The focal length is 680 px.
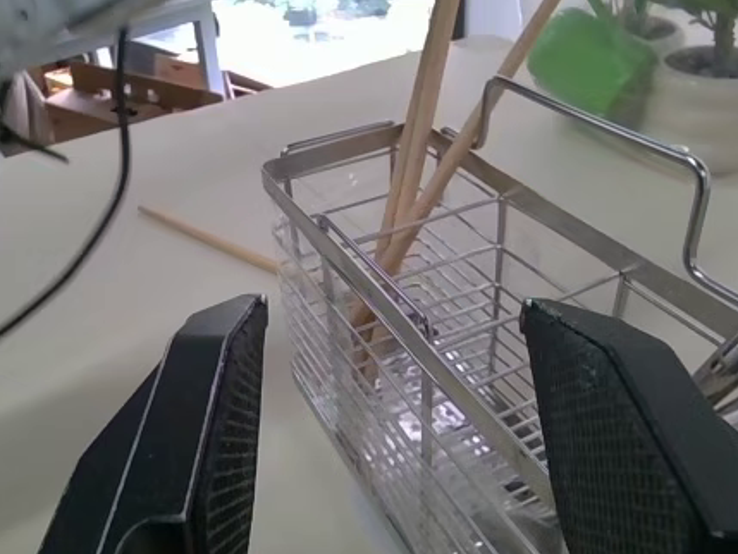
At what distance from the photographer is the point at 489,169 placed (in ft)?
0.938

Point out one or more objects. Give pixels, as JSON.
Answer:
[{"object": "basket", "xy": [442, 332]}]

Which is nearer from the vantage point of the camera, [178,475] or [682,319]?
[178,475]

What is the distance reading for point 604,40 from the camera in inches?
23.49

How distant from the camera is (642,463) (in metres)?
0.067

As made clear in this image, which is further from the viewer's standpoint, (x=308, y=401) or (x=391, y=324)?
(x=308, y=401)

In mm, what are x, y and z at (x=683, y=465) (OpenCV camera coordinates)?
(28, 17, 64)

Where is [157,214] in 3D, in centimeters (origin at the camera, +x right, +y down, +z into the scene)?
(-17.0, -5.1, 53.3)

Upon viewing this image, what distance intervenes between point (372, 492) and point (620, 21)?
1.483 feet

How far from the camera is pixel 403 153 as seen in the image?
0.323 metres

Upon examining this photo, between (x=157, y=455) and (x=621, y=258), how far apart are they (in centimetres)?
19.9

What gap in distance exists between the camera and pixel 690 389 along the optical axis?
7.3 centimetres

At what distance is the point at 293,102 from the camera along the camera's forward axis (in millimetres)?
764

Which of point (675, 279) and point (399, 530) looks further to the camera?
point (399, 530)

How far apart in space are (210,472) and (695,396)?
0.049 metres

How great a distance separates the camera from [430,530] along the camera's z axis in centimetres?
27.0

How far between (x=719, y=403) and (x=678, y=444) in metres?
0.147

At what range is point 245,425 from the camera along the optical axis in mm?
77
